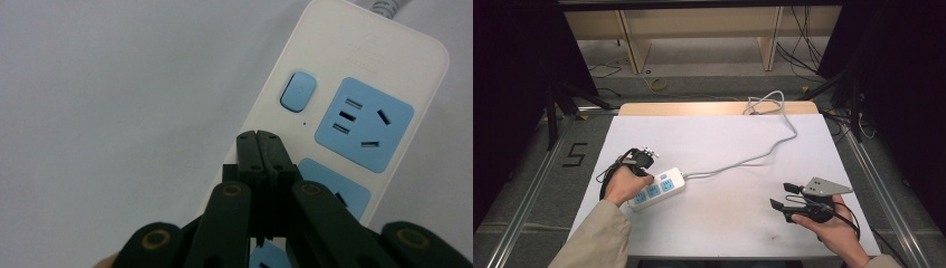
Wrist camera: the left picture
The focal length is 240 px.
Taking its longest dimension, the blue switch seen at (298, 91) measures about 1.9 cm.
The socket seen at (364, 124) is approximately 3.4 cm in width.
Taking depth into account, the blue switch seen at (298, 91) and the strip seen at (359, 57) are 3.2 cm apart.
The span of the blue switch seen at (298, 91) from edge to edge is 1.1 cm.
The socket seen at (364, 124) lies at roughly 10.9 cm from the camera.
